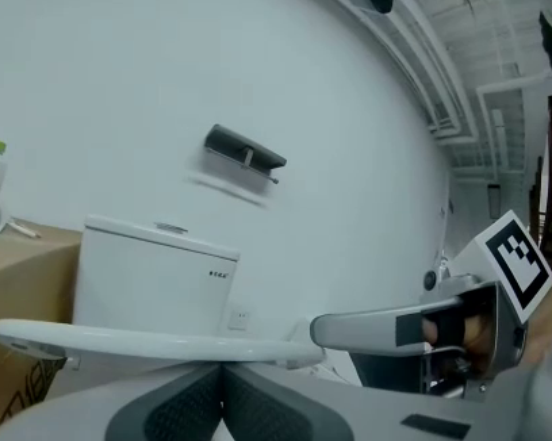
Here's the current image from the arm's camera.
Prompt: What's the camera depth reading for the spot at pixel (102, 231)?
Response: 30.4 centimeters

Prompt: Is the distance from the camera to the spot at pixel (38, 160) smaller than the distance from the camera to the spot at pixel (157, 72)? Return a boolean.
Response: true

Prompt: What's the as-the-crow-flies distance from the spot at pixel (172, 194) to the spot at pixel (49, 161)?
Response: 41.6 centimeters

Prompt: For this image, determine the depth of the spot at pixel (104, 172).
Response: 48.5 centimeters

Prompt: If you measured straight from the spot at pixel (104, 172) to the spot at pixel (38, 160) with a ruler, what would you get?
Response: 22.9 centimeters

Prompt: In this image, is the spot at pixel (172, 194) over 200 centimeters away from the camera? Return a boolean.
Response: false

